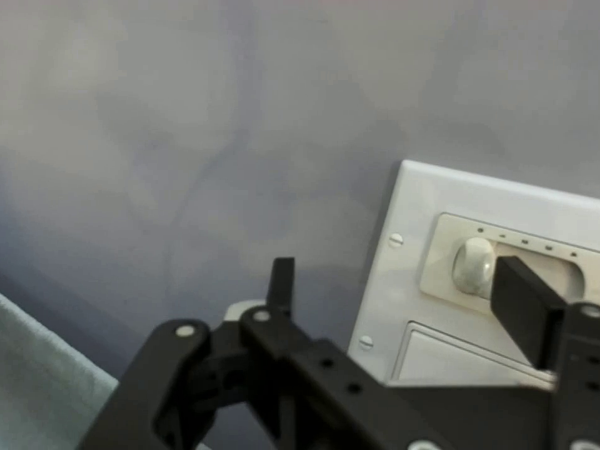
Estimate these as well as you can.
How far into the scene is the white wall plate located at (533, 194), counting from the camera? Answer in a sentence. In this image, the depth of the white wall plate located at (533, 194) is roughly 0.171 m.
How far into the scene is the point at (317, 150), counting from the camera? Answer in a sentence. In this image, the depth of the point at (317, 150) is roughly 0.224 m.
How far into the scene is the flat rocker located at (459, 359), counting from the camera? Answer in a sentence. In this image, the depth of the flat rocker located at (459, 359) is roughly 0.178 m.
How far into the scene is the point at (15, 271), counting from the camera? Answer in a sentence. In this image, the depth of the point at (15, 271) is roughly 0.347 m.
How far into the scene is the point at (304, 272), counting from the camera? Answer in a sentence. In this image, the depth of the point at (304, 272) is roughly 0.226 m.
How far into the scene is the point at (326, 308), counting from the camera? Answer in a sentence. In this image, the depth of the point at (326, 308) is roughly 0.220 m.
